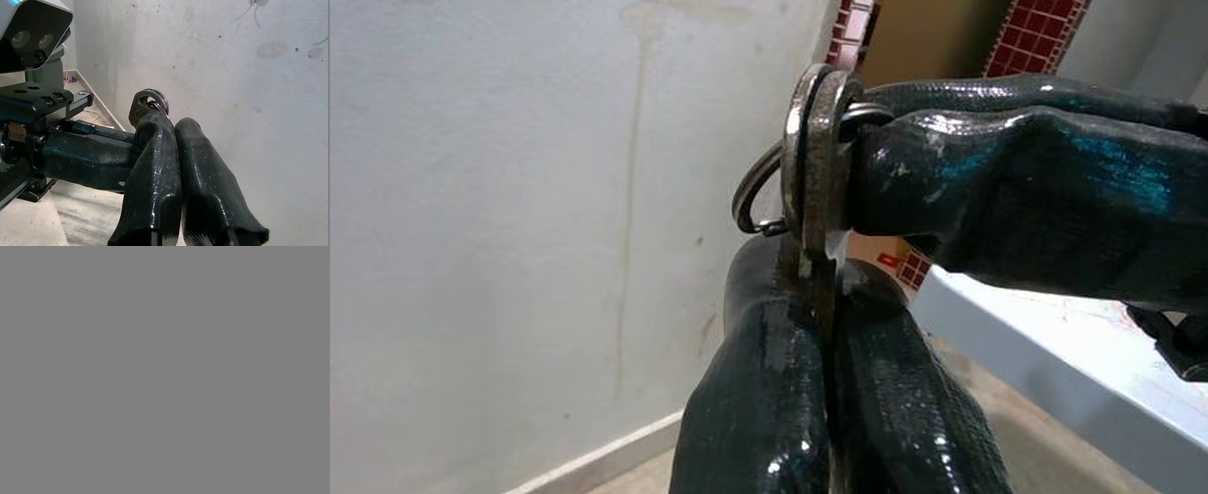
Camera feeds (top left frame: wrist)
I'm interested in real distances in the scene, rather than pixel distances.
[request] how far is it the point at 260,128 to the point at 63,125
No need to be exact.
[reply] roughly 0.60 m
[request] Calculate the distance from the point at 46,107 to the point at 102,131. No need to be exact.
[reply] roughly 0.03 m
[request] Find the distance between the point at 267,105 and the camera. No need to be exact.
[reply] roughly 0.59 m
